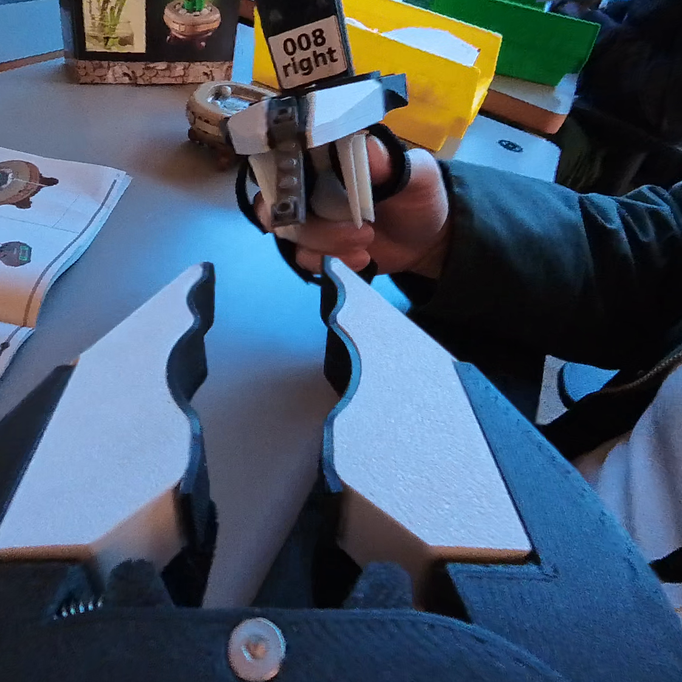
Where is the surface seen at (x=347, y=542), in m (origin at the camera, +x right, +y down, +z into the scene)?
(0.000, 0.030, 0.077)

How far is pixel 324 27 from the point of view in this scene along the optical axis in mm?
258

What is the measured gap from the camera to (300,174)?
14.1 centimetres

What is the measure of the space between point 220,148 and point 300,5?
213mm

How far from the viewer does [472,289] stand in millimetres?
322

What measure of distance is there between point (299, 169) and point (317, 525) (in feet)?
0.550

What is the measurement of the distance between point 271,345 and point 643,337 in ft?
0.843

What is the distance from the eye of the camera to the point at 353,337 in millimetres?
103

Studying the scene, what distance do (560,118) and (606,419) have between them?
1.953 ft

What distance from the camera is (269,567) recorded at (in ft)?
0.757

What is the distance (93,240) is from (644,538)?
38.0 cm

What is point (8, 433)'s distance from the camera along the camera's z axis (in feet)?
0.243

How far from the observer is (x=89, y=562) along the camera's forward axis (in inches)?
2.40

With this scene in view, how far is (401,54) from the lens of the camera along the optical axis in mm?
543

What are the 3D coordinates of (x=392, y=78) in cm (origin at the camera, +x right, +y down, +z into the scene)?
(2.0, -10.9, 20.0)

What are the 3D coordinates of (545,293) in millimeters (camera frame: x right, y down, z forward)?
(126, -32, 334)

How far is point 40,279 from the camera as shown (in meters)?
0.277
